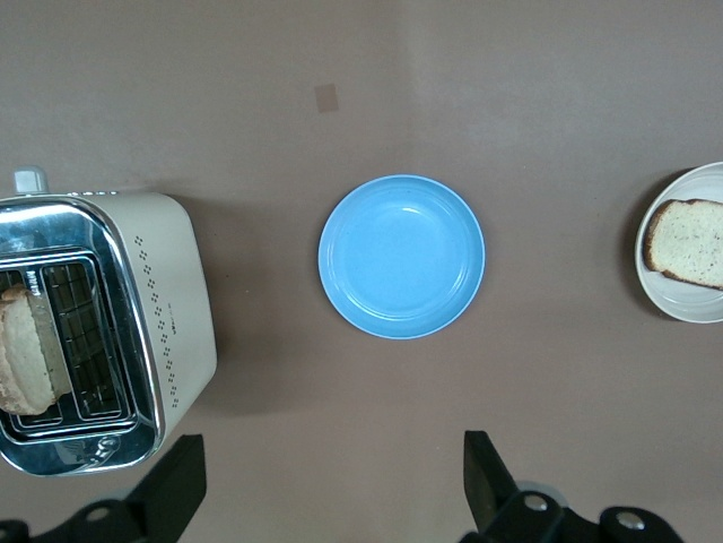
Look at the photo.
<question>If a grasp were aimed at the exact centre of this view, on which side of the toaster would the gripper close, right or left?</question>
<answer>right</answer>
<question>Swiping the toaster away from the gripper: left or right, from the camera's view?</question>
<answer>left</answer>
